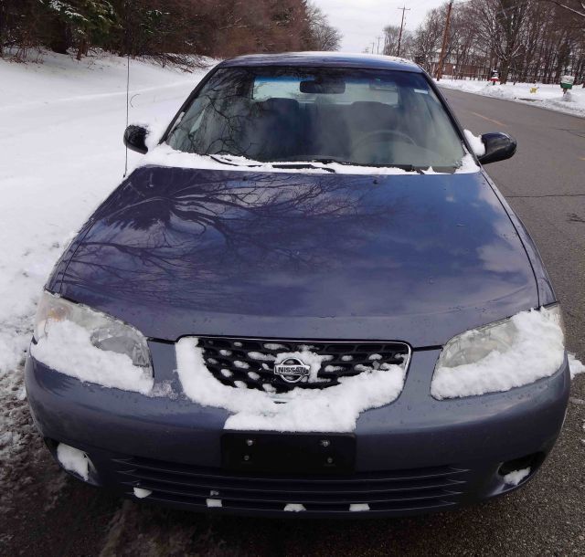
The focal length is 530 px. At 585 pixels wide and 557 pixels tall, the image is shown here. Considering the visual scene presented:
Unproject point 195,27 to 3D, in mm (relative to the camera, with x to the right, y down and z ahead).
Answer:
(-4684, -12072, 25594)

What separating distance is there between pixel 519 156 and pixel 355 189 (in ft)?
26.7

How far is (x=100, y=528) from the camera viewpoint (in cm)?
176

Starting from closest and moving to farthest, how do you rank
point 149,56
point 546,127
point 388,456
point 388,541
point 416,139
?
point 388,456
point 388,541
point 416,139
point 546,127
point 149,56

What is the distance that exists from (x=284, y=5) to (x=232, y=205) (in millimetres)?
51222

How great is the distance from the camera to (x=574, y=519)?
1832mm

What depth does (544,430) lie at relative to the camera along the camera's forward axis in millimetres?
1559

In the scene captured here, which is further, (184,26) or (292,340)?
(184,26)

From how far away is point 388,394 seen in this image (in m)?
1.46

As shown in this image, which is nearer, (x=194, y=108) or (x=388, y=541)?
(x=388, y=541)

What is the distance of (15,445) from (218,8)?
95.6ft

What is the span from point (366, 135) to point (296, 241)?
114cm

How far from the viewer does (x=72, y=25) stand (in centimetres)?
1335

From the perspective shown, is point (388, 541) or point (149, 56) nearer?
point (388, 541)

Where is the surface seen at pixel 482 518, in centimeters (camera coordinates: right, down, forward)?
(66, 83, 184)

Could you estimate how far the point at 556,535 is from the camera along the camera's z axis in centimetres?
177

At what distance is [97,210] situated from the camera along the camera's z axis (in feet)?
7.07

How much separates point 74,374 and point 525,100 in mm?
28880

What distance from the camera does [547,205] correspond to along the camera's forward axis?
609 centimetres

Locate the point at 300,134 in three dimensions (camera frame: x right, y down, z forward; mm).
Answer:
(40, -732, 2705)

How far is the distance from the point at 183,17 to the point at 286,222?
24.9 m

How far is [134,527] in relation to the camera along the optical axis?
1765 millimetres

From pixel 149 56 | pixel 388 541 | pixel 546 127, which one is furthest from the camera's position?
pixel 149 56
